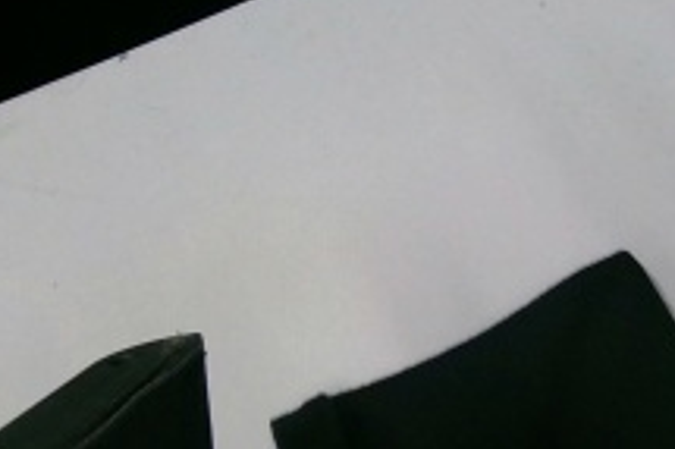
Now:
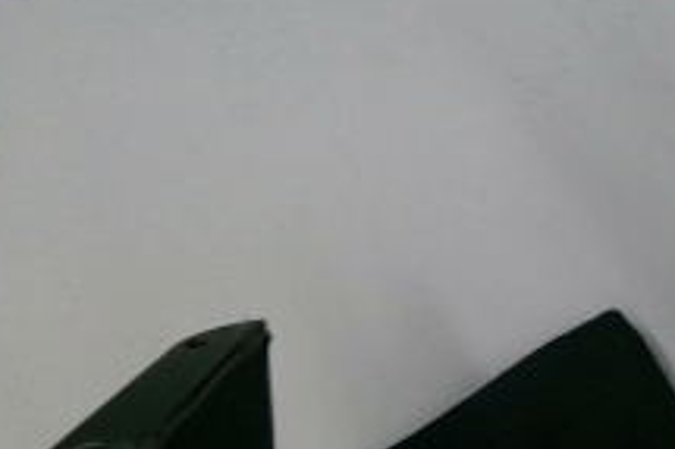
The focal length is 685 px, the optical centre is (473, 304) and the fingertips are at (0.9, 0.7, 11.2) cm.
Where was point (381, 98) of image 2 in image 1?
[458, 115]
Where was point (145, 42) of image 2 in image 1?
[285, 73]
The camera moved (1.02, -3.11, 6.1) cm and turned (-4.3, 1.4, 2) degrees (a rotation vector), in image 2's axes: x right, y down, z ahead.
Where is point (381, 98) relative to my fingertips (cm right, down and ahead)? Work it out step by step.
Match in image 1: (458, 115)
Lens distortion: small
Corrected for the turn = (458, 115) rotated by (4.3, -1.4, -2) degrees = (433, 59)
Disparity in x = 433 - 381 = 52 px
Pixels from centre = 433 - 473 = -40 px
Depth = (focal length · move right - pixels from centre · move ahead) / disparity = (685 · 1.02 - (-40) · 6.1) / 52 = (698.7 - (-244)) / 52 = 942.7 / 52 = 18.1 cm
Right of the camera = (x - centre x) · depth / focal length = (381 - 473) · 18.1 / 685 = -2.4 cm
Down from the camera = (y - centre y) · depth / focal length = (98 - 304) · 18.1 / 685 = -5.4 cm
From the fingertips = (right, down, depth) - fingertips = (-2.4, -5.4, 18.1) - (0.9, 0.7, 11.2) = (-3.3, -6.1, 6.9) cm
Between the fingers? no
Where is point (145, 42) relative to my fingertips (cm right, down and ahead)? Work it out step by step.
Match in image 1: (285, 73)
Lens distortion: small
Corrected for the turn = (285, 73) rotated by (4.3, -1.4, -2) degrees = (252, 20)
Disparity in x = 252 - 145 = 107 px
Pixels from centre = 252 - 473 = -221 px
Depth = (focal length · move right - pixels from centre · move ahead) / disparity = (685 · 1.02 - (-221) · 6.1) / 107 = (698.7 - (-1348.1)) / 107 = 2046.8 / 107 = 19.1 cm
Right of the camera = (x - centre x) · depth / focal length = (145 - 473) · 19.1 / 685 = -9.1 cm
Down from the camera = (y - centre y) · depth / focal length = (42 - 304) · 19.1 / 685 = -7.3 cm
From the fingertips = (right, down, depth) - fingertips = (-9.1, -7.3, 19.1) - (0.9, 0.7, 11.2) = (-10.0, -8.0, 7.9) cm
Between the fingers? no
